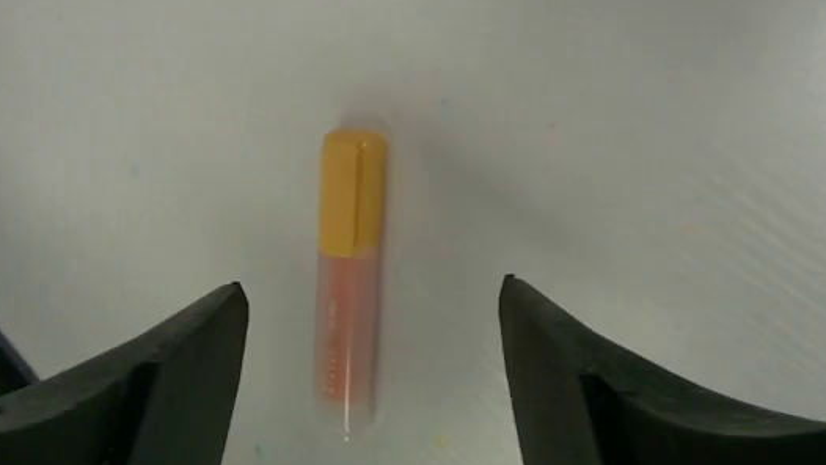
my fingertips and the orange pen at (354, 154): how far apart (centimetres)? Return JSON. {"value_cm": 8.1}
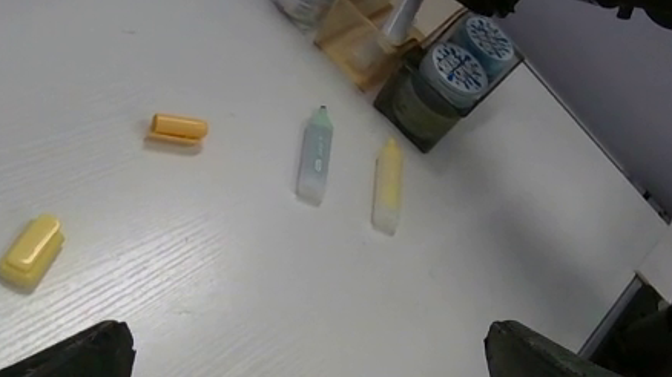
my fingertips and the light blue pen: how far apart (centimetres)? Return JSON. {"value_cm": 37.4}
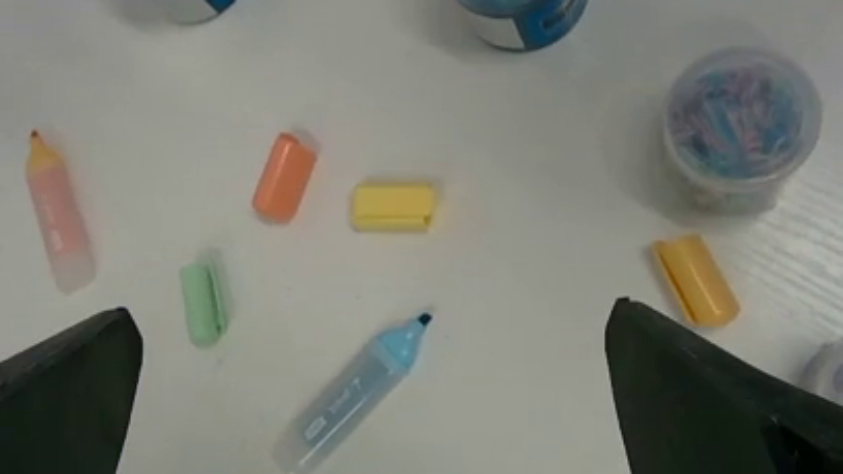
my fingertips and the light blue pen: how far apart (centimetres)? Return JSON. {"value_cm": 24.4}
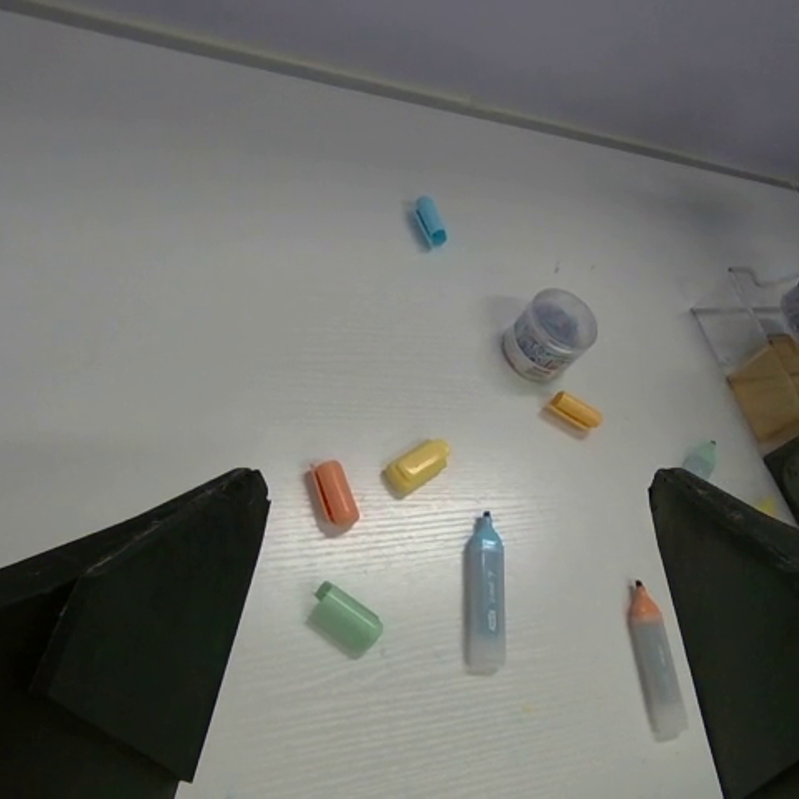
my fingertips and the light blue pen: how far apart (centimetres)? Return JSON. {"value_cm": 29.3}
